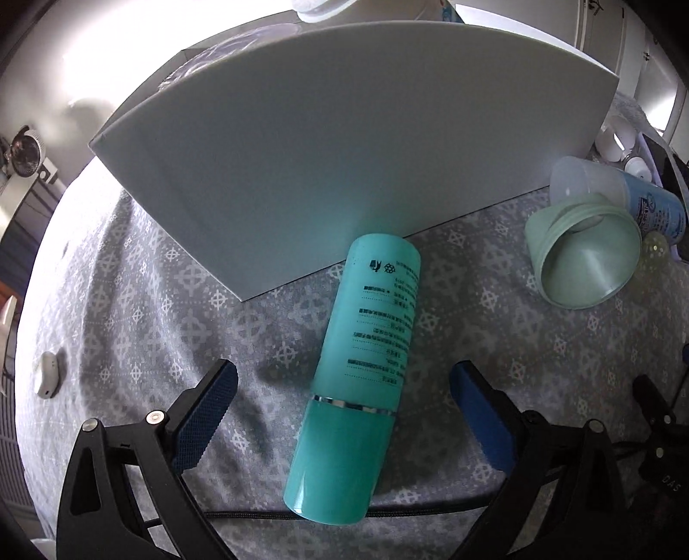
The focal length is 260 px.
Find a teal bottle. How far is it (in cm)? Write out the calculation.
Position in the image: (361, 370)
Edges: (316, 368), (402, 391)
Size in the image = sqrt((402 - 316)^2 + (391 - 368)^2) = 89 px
Actual size ≈ 3.2 cm
Distance = focal length * actual size / size in the image = 260 * 3.2 / 89 = 9.3 cm
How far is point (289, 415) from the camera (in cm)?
10.4
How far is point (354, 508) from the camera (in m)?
0.068
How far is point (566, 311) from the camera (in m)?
0.102
